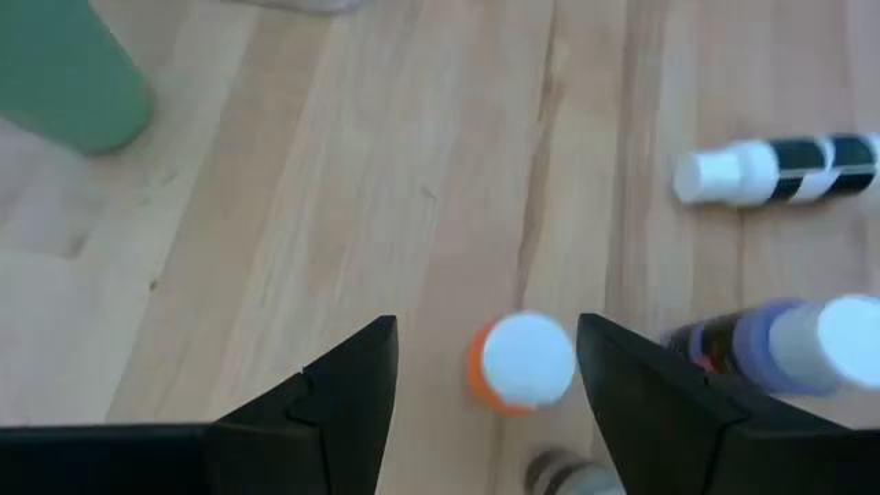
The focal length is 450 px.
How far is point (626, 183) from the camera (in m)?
0.254
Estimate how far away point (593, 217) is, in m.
0.247
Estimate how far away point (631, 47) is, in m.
0.282
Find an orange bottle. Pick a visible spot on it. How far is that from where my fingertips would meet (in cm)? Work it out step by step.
Where the fingertips would meet: at (485, 330), depth ≈ 11.0 cm
Orange bottle: at (516, 363), depth ≈ 12.8 cm
Forward = object depth - fingertip depth = 12.8 - 11.0 = 1.8 cm
Right of the fingertips ≈ 1.1 cm
Down from the fingertips ≈ 1.3 cm
Total distance = √(forward² + right² + down²) = √(1.8² + 1.1² + 1.3²) = 2.5 cm
